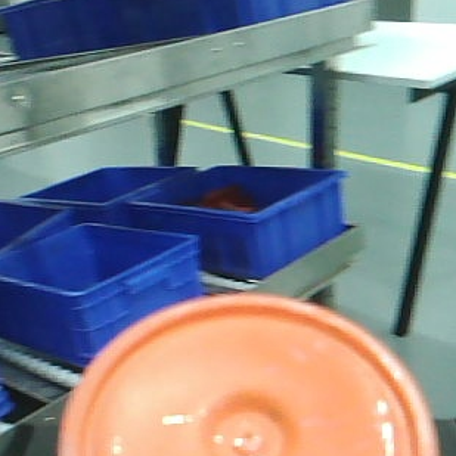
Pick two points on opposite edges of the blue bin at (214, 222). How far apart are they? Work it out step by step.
Real size ≈ 50.9 cm
Opposite edges: (132, 222), (343, 222)
Size in pixels = 343 - 132 = 211 px
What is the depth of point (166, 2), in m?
1.324
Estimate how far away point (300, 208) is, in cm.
161.6
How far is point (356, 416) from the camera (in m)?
0.092
